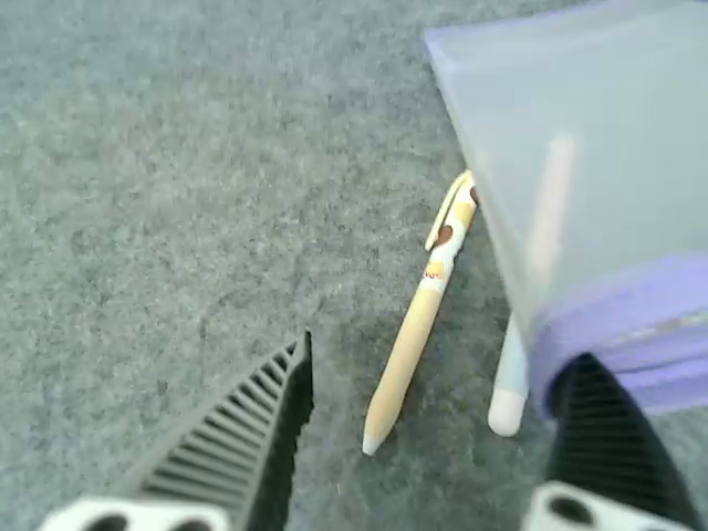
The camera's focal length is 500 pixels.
Say the depth of the yellow pen near <418, 332>. In mm, please.
Answer:
I'd estimate 200 mm.
Need the closer of the spot at <198, 27> and the white pen near <509, 382> to the camera.
Answer:
The nearer one is the white pen near <509, 382>.
Distance of the spot at <28, 246> from the lens in mm?
Answer:
238 mm from the camera.
nearer the camera? the spot at <355, 476> or the spot at <435, 280>
Answer:
Closer: the spot at <355, 476>
